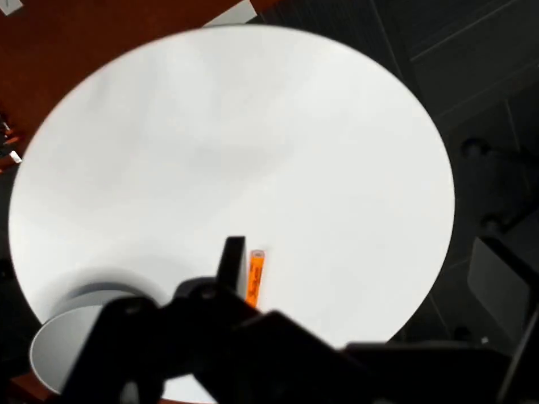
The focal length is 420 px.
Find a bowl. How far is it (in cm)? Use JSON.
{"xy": [62, 340], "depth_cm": 55.5}
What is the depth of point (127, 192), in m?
0.512
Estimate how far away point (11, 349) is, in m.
1.602
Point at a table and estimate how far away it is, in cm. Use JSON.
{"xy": [230, 141], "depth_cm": 50.4}
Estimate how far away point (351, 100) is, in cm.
50.4
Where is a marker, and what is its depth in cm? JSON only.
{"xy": [256, 277], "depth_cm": 59.7}
